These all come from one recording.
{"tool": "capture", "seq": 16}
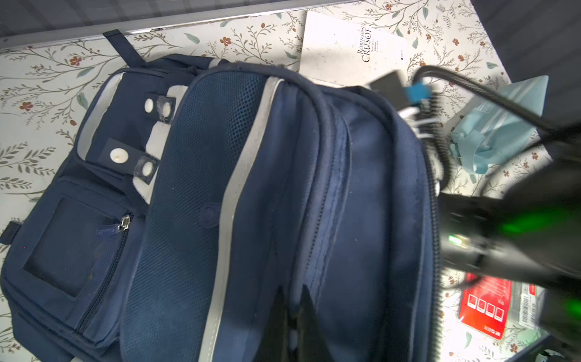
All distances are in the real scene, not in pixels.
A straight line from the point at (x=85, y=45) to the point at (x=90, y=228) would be 29.3 centimeters long.
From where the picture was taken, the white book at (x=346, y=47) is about 39.3 centimeters away.
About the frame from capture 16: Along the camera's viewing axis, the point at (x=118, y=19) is 36.6 centimeters out.
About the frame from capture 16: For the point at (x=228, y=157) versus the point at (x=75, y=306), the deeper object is the point at (x=75, y=306).
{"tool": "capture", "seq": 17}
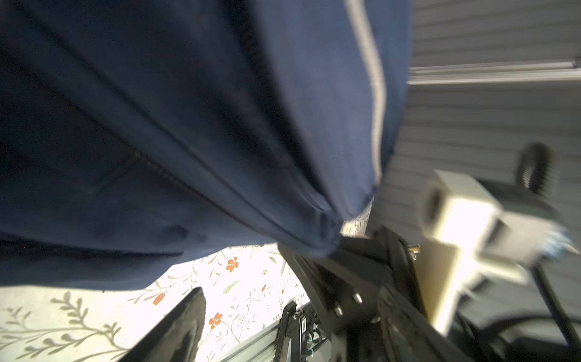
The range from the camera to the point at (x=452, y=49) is 61.4 centimeters.
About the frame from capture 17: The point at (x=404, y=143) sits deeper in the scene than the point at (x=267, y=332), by 41.9 centimeters.
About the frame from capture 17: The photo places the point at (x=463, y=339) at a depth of 13.9 centimeters.
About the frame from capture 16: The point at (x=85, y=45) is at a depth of 33.2 centimeters.
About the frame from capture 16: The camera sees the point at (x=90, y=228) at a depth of 24.5 centimeters.
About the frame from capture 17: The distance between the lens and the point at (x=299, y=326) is 38.4 centimeters.
